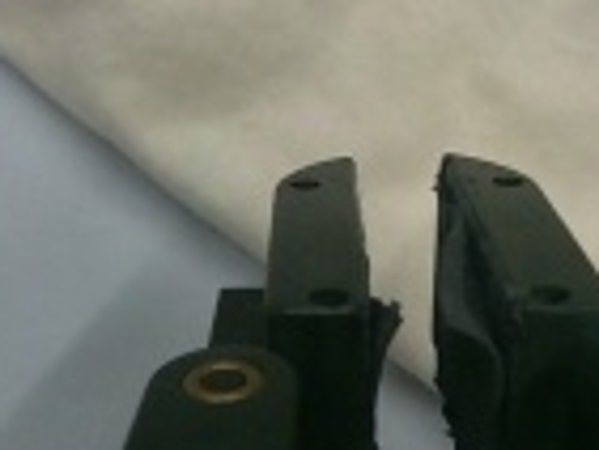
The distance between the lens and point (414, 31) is 13cm.
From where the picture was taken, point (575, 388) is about 8cm away.
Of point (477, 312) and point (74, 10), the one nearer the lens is point (477, 312).
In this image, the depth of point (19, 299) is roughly 13cm.
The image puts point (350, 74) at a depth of 12cm.
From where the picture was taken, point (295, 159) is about 12cm away.
